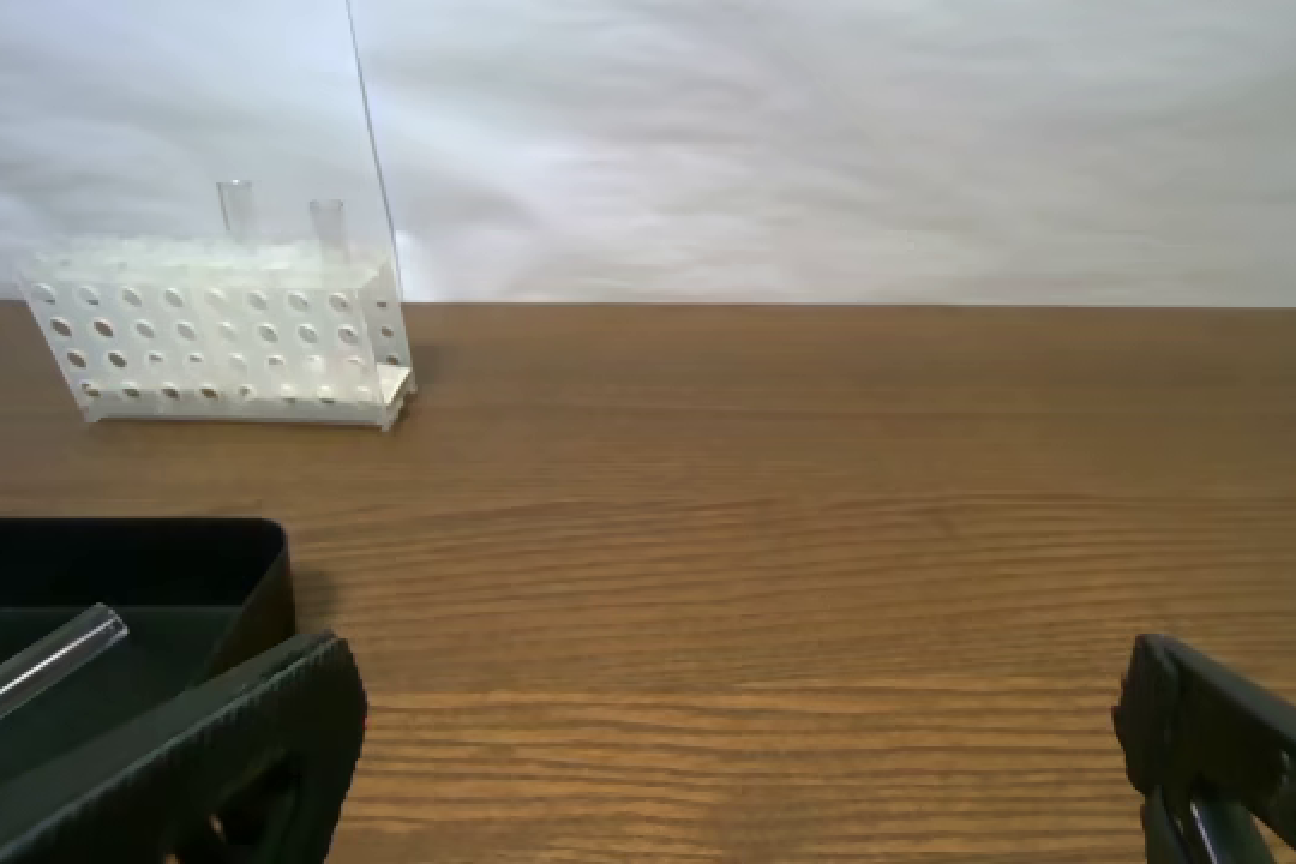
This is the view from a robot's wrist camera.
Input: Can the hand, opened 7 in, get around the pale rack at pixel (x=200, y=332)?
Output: Yes
